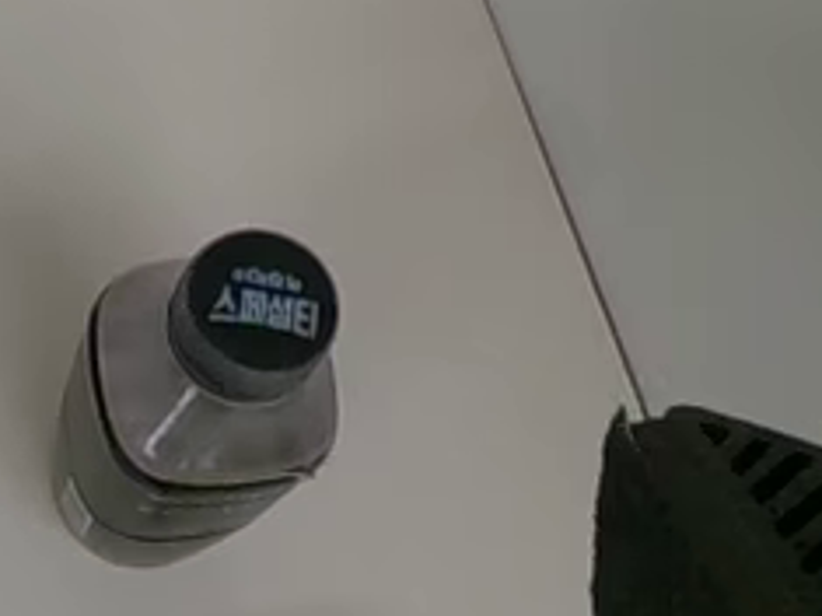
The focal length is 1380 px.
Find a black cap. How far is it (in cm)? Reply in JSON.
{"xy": [250, 309], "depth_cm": 33.3}
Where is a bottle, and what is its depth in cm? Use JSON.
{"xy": [197, 407], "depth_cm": 35.0}
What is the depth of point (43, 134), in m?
0.523
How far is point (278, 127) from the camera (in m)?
0.550
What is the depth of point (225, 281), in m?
0.334
